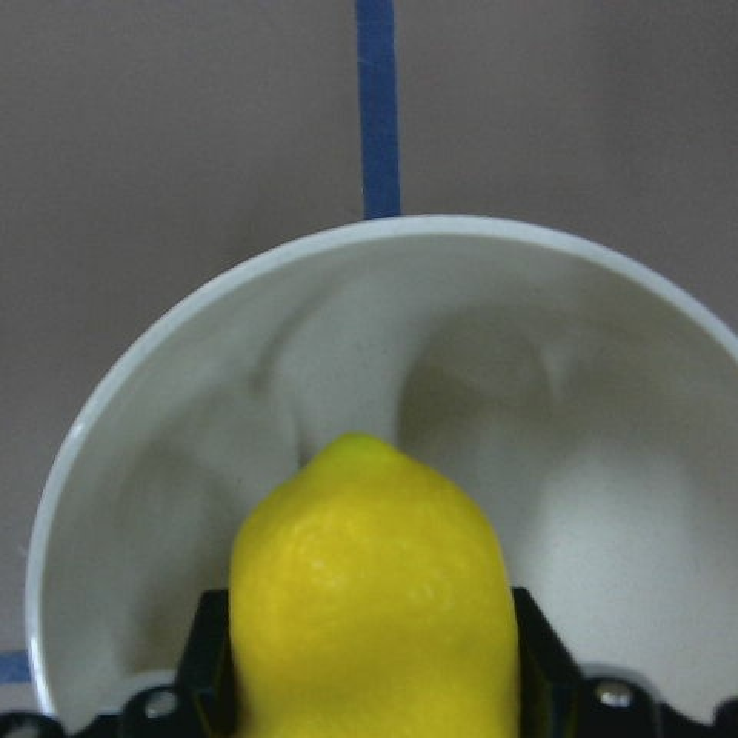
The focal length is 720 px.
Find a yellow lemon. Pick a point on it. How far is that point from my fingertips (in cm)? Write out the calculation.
Where the fingertips would meet: pixel (363, 626), depth: about 16.0 cm
Yellow lemon: pixel (374, 618), depth: about 12.5 cm
Ahead = object depth - fingertip depth = 12.5 - 16.0 = -3.5 cm
Right of the fingertips: about -0.1 cm
Down from the fingertips: about -1.4 cm
Straight-line distance = sqrt(ahead^2 + right^2 + down^2) = sqrt((-3.5)^2 + (-0.1)^2 + (-1.4)^2) = 3.8 cm
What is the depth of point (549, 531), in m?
0.204
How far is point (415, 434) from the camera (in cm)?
20.1
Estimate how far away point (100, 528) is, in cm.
16.3
